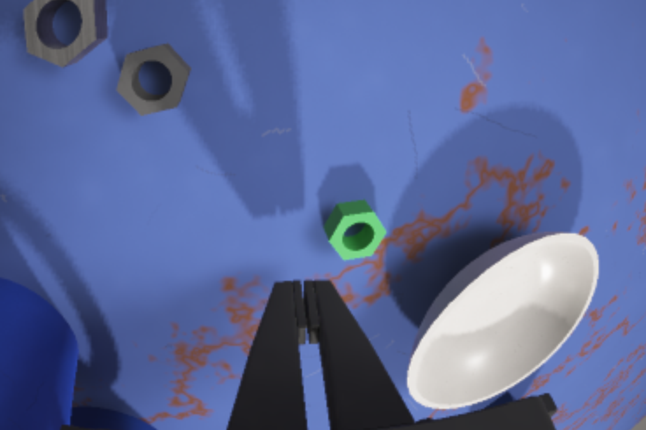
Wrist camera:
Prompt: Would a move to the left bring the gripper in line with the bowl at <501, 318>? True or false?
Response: False

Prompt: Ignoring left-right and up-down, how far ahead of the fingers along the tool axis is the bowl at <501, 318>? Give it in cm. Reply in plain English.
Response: The bowl at <501, 318> lies ahead of the gripper tips, along the gripper axis, by 1.7 centimetres.

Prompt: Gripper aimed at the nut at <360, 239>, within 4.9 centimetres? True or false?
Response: True

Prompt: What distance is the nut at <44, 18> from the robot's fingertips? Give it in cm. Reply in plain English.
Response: Straight-line range from the fingertips to the nut at <44, 18>: 10.4 centimetres.

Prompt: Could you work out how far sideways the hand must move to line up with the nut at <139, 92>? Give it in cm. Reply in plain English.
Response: The lateral offset of the nut at <139, 92> from the gripper fingertips is 4.2 centimetres left.

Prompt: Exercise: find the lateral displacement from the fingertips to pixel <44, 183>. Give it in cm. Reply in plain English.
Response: The TCP must translate sideways to align with pixel <44, 183>, by 7.8 centimetres left.

